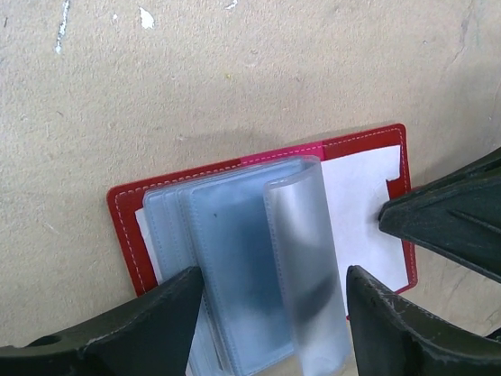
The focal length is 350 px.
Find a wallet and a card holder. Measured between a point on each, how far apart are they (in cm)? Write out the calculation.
Wallet: pixel (295, 189), depth ≈ 13.7 cm
Card holder: pixel (253, 224), depth ≈ 15.0 cm
Offset in the image plane ≈ 2.2 cm
Depth offset = 15.0 − 13.7 = 1.3 cm
Total distance = √(offset in the image plane² + depth offset²) = √(2.2² + 1.3²) = 2.6 cm
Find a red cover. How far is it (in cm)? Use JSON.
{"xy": [124, 197], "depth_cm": 14.1}
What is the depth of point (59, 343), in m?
0.069
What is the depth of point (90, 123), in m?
0.132
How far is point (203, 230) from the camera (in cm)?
14.3
